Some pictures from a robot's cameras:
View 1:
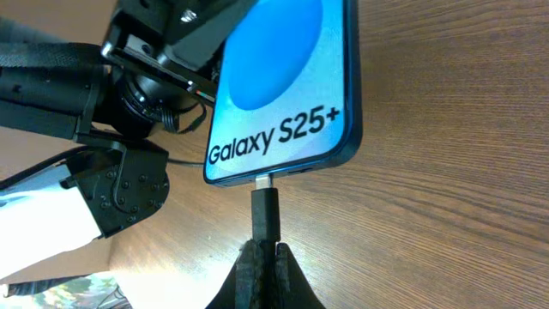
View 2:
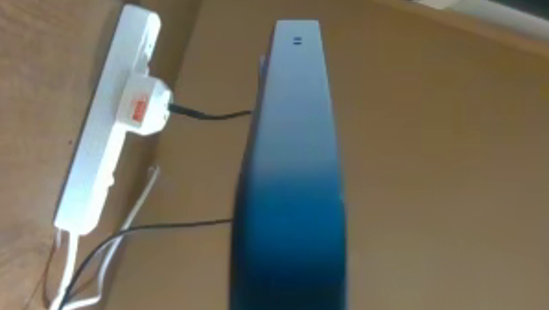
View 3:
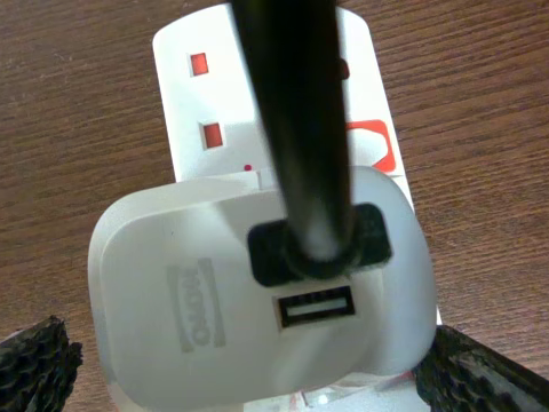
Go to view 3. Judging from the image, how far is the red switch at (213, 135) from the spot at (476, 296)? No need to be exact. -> 0.10m
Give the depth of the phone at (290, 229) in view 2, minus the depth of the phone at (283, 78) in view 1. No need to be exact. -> -0.05m
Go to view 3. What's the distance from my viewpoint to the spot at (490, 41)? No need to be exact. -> 0.14m
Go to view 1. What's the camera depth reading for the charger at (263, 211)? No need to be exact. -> 0.10m
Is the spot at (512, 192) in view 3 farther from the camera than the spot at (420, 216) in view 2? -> Nope
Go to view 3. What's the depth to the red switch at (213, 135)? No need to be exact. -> 0.11m
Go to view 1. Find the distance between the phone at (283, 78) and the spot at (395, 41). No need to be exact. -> 0.24m
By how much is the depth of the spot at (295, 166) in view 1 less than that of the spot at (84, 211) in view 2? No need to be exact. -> 0.43m
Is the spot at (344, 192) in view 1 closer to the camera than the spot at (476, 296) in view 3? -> Nope
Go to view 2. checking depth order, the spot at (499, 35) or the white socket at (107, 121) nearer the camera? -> The white socket at (107, 121)
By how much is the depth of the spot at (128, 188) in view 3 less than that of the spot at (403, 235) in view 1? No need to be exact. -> 0.12m
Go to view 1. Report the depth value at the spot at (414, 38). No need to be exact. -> 0.28m
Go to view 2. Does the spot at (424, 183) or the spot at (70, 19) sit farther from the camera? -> The spot at (424, 183)
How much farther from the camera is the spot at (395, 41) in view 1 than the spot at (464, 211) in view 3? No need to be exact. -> 0.16m
